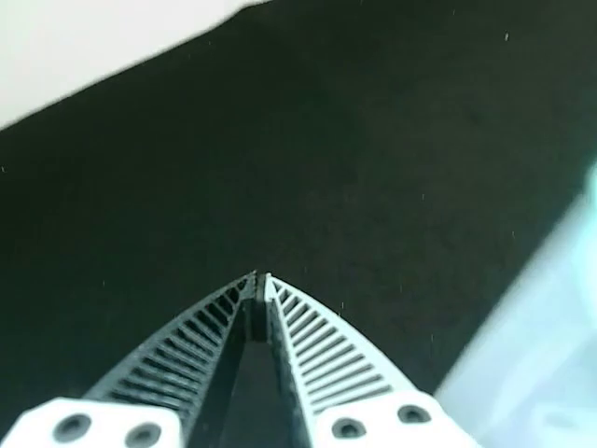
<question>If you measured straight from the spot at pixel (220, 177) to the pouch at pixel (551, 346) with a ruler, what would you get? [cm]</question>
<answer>21.1 cm</answer>
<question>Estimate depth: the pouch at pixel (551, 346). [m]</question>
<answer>0.227 m</answer>
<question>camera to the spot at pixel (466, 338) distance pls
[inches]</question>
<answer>8.9 in</answer>
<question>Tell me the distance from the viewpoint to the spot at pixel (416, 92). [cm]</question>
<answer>29.6 cm</answer>
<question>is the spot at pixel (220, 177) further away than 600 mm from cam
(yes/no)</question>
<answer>No</answer>
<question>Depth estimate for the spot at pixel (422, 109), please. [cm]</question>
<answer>28.9 cm</answer>
